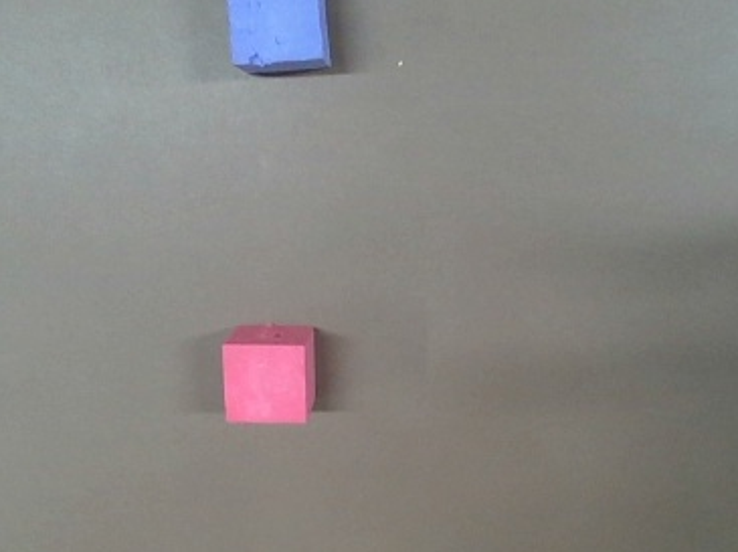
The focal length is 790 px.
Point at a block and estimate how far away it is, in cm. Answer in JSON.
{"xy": [275, 1], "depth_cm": 50.8}
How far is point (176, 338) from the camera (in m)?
0.62
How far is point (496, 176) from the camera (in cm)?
58.4
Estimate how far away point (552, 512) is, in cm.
64.0
